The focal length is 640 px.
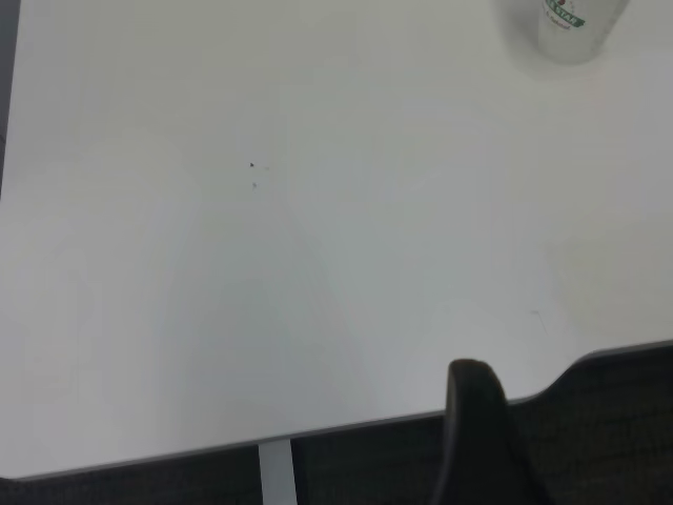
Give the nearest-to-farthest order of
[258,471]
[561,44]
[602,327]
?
[602,327], [561,44], [258,471]

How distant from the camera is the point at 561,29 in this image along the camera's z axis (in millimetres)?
560

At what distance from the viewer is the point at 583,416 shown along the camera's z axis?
139.0cm

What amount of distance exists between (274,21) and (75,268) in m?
0.303

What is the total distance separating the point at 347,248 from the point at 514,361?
158mm

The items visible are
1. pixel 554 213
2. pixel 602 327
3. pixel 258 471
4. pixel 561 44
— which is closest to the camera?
pixel 602 327

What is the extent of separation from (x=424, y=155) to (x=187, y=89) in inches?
9.10

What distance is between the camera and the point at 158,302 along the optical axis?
51.9cm

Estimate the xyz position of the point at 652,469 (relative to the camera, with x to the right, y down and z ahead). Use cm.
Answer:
(63.6, 43.2, 134.0)

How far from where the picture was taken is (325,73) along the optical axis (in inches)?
23.86

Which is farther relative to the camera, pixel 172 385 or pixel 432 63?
pixel 432 63

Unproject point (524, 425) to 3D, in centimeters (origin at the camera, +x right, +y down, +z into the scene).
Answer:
(38.7, 35.5, 138.9)

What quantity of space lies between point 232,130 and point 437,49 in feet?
0.678

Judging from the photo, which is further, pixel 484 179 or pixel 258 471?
pixel 258 471

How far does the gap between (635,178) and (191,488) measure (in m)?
1.151

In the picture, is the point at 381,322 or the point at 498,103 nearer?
the point at 381,322

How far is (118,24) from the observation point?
0.646 m

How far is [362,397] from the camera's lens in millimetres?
477

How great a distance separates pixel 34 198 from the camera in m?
0.567

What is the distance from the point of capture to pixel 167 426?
1.564 ft

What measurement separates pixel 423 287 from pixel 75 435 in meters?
0.283

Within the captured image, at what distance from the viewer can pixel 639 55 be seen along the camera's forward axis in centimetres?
59.1

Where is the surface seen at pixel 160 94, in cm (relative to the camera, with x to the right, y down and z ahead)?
(-17.2, -15.6, 60.7)
